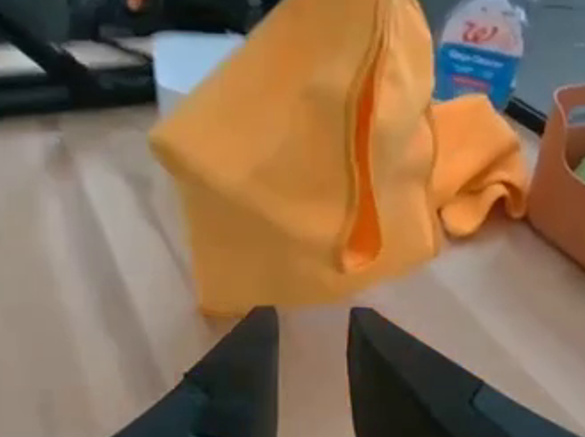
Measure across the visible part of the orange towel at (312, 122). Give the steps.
Actual span ≈ 12.6 cm
Edges: (265, 20), (384, 276)
Apparent span = √((384 - 265)² + (276 - 20)²) = 282 px
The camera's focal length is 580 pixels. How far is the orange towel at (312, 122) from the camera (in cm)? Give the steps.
Distance from the camera = focal length × actual span / apparent span = 580 × 12.6 / 282 = 25.9 cm
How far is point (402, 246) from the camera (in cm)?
27.2
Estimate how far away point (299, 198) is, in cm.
25.2
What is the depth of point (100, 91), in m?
0.61
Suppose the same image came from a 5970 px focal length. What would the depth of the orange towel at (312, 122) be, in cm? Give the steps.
Distance from the camera = focal length × actual span / apparent span = 5970 × 12.6 / 282 = 266.7 cm
